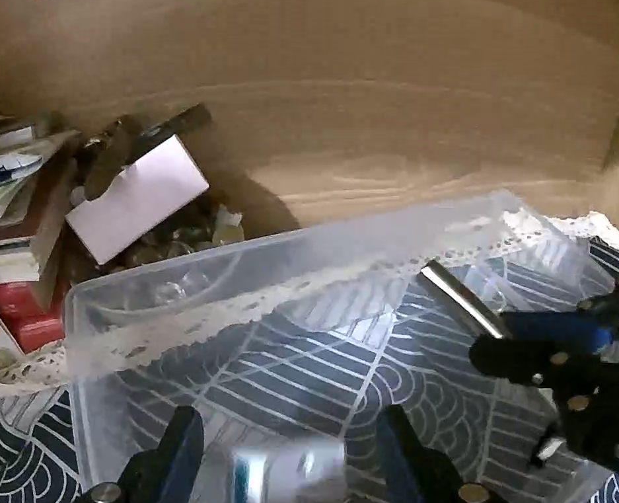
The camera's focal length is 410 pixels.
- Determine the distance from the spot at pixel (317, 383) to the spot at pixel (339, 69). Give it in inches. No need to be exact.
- I'd say 8 in.
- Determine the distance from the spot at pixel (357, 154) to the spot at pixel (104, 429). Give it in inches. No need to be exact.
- I'd say 10 in.
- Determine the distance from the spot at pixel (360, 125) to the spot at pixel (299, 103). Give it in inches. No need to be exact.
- I'd say 2 in.
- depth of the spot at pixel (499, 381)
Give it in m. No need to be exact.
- Depth: 0.21 m.
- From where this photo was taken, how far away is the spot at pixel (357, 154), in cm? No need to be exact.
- Somewhere near 30 cm.
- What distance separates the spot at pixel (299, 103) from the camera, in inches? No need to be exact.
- Approximately 10 in.
